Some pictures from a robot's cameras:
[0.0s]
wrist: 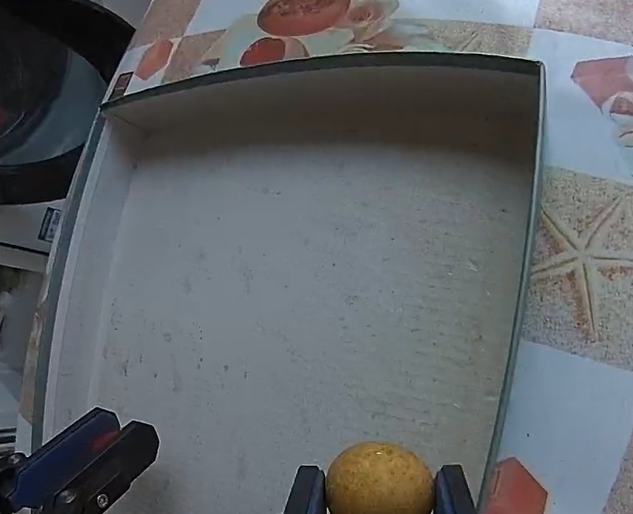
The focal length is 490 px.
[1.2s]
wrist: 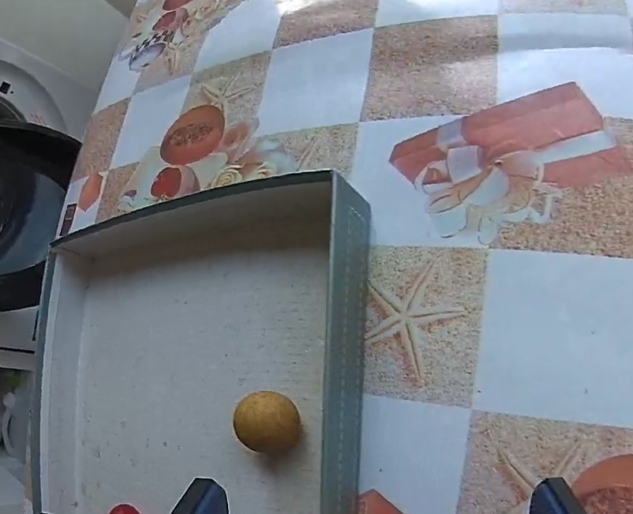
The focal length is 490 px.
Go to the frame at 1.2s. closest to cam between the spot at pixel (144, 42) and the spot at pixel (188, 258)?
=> the spot at pixel (188, 258)
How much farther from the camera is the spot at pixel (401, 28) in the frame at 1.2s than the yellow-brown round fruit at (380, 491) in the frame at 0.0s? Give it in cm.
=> 14.7 cm
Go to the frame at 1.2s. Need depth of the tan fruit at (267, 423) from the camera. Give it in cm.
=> approx. 18.5 cm
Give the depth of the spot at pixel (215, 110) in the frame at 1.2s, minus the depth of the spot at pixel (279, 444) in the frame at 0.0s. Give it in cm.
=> 11.6 cm
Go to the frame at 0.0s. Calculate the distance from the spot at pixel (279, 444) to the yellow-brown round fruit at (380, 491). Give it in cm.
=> approx. 8.9 cm
